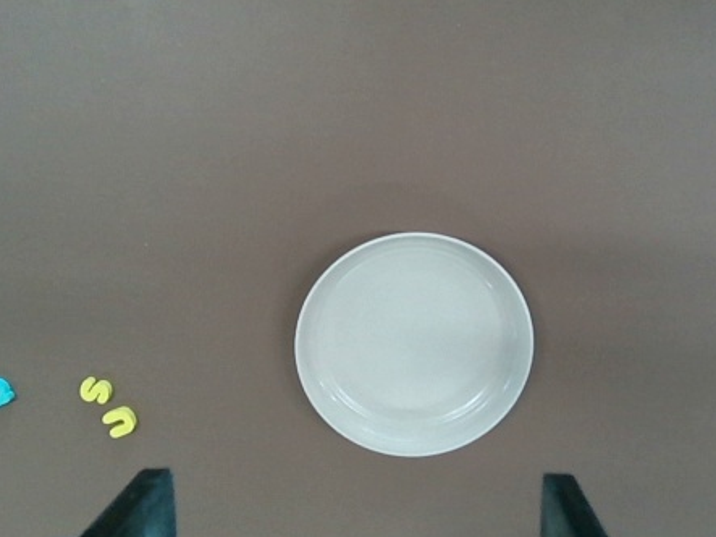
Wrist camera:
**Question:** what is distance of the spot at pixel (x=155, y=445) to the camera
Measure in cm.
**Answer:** 58.1 cm.

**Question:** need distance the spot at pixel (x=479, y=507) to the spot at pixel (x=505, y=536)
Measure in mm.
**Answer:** 40 mm.

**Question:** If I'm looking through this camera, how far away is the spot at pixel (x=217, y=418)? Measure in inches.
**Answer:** 22.5 in.

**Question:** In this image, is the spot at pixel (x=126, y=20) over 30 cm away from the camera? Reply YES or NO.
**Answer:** YES.

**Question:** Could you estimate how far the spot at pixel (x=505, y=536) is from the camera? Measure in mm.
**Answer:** 584 mm.

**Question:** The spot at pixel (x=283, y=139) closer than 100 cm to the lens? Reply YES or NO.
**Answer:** YES.

